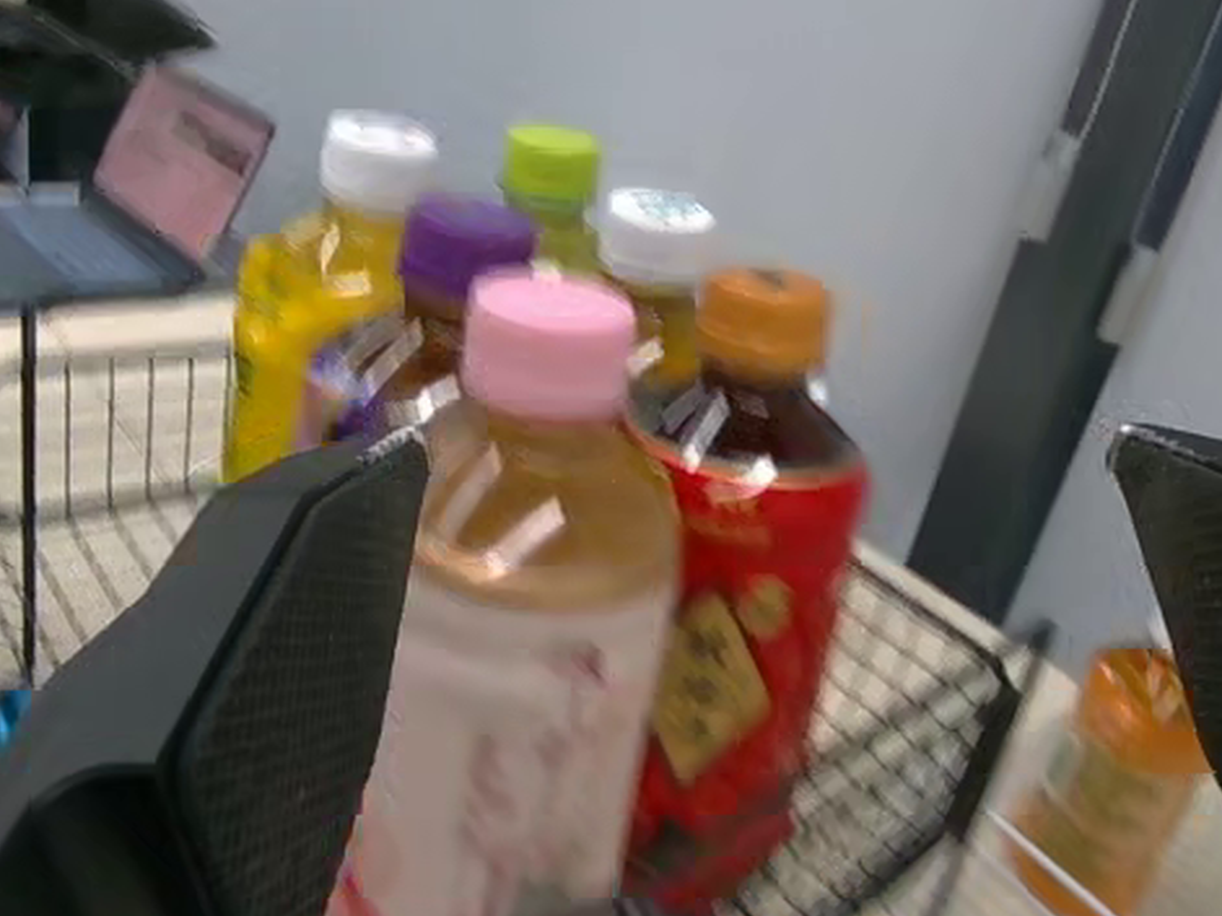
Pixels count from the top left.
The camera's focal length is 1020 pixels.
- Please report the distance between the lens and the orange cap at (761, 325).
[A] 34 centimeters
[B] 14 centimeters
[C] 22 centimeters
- C
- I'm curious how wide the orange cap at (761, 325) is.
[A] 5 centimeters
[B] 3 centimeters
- B
